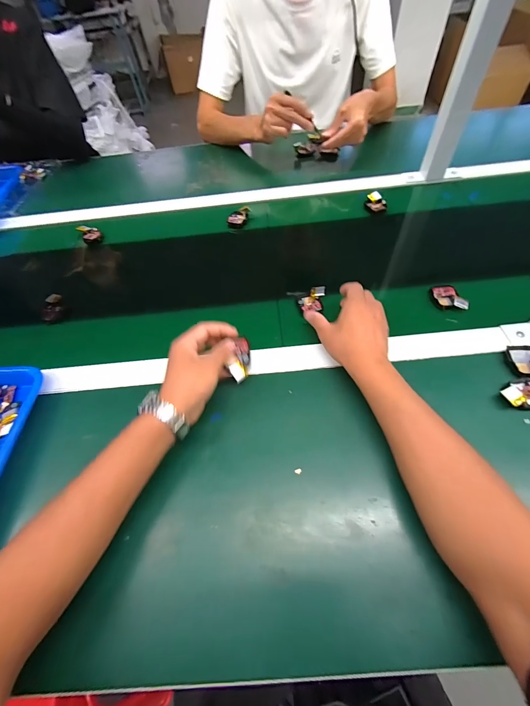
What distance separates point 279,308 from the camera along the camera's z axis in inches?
19.08

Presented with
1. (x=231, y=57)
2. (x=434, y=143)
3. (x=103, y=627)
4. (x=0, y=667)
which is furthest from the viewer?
(x=231, y=57)

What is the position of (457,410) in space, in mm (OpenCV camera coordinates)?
(235, 71, 366)

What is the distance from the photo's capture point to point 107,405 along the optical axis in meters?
0.41

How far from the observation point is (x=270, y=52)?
72.6 centimetres

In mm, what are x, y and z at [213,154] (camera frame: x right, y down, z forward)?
(-137, -527, 796)

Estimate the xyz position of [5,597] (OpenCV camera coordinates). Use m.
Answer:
(-0.197, 0.186, 0.227)

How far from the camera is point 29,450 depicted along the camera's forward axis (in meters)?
0.38

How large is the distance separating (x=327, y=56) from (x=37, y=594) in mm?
1105

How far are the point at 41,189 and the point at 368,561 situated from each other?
960mm

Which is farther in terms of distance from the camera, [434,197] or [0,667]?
[434,197]

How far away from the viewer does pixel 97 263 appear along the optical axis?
3.646ft

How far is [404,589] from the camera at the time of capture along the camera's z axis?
0.917ft

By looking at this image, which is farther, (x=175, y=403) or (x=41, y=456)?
(x=41, y=456)

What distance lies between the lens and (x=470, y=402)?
36.9 centimetres

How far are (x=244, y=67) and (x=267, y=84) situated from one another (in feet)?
0.22

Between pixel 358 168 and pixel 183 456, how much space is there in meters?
0.95

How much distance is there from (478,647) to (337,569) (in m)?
0.12

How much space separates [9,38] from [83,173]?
289 millimetres

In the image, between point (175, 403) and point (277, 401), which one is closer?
point (175, 403)

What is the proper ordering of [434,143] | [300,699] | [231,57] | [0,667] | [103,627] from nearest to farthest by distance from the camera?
[0,667], [103,627], [300,699], [434,143], [231,57]

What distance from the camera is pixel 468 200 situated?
0.60 metres

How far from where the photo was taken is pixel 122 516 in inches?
11.75
